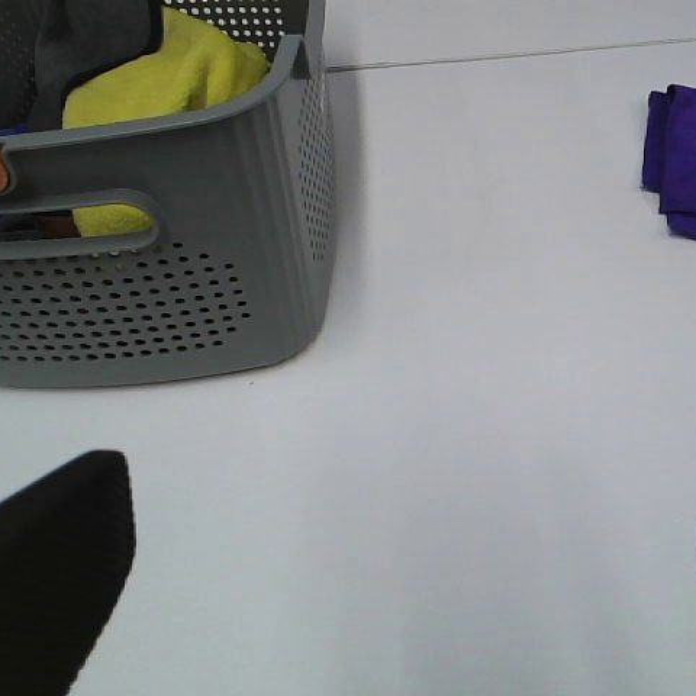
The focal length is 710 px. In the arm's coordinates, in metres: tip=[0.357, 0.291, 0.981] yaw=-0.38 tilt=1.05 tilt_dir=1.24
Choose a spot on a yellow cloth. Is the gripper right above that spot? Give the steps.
Yellow cloth: at (168, 74)
Spot straight below the gripper: below the picture
Gap right in the picture ≈ -0.174 m
Gap up in the picture ≈ 0.366 m
Picture right, in the arm's axes = (cos(yaw), sin(yaw)) = (cos(-0.38), sin(-0.38)) = (0.929, -0.371)
Picture up, in the arm's axes = (-sin(yaw), cos(yaw)) = (0.371, 0.929)
Move = gap right · picture right + gap up · picture up = -0.174 · (0.929, -0.371) + 0.366 · (0.371, 0.929) = (-0.026, 0.405) m
New position = tip + move = (0.357, 0.291) + (-0.026, 0.405) = (0.331, 0.696) m
Length of the move = √((-0.026)² + 0.405²) = 0.406 m
Lined up (within 0.02 m)? 0.406 ≥ 0.02, so no
